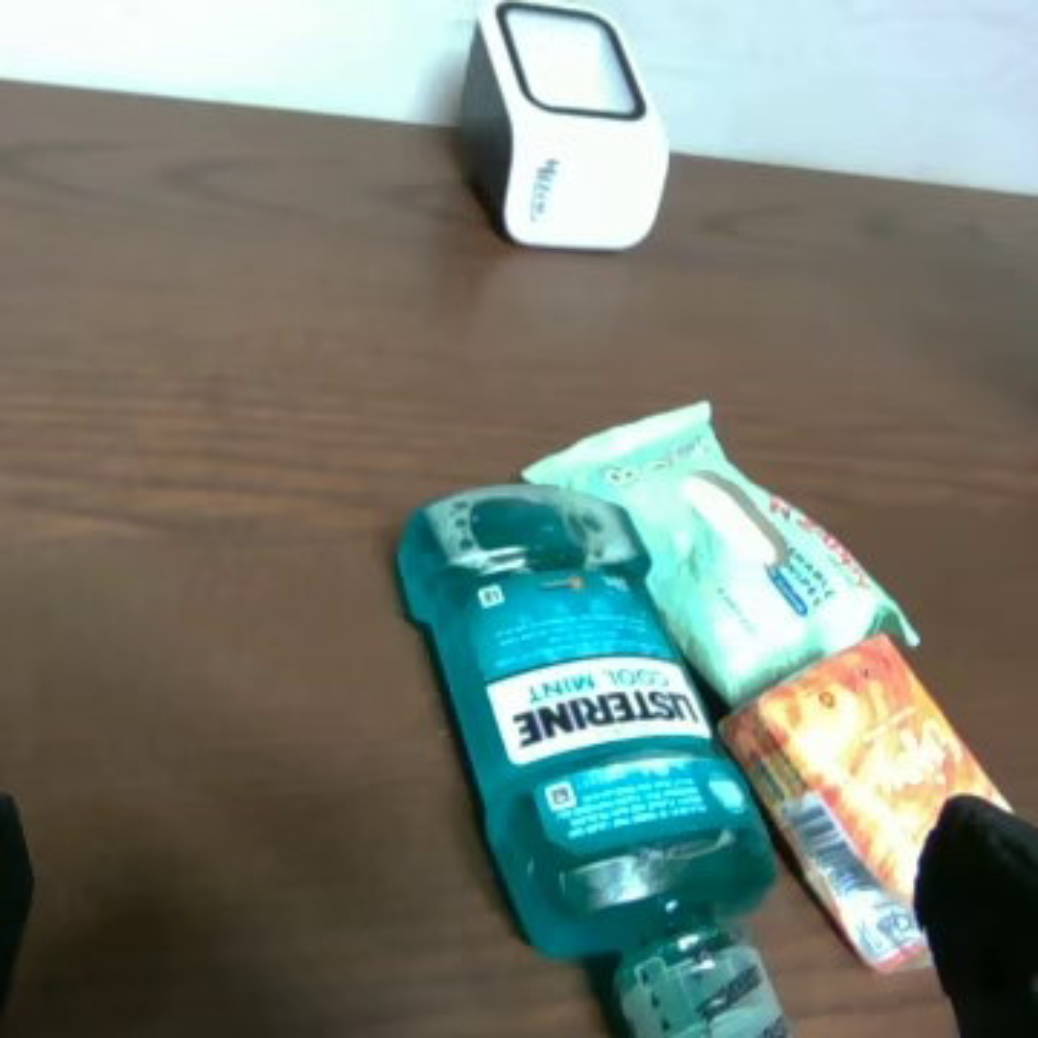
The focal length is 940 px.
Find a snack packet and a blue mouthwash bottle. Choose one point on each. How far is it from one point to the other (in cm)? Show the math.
Snack packet: pixel (854, 759), depth ~ 23.7 cm
Blue mouthwash bottle: pixel (618, 811), depth ~ 21.3 cm
Gap in the image plane ~ 6.4 cm
Depth gap = 23.7 - 21.3 = 2.4 cm
Distance = sqrt(gap in the image plane**2 + depth gap**2) = sqrt(6.4**2 + 2.4**2) = 6.8 cm
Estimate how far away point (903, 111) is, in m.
0.665
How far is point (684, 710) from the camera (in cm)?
24.1
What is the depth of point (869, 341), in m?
0.498
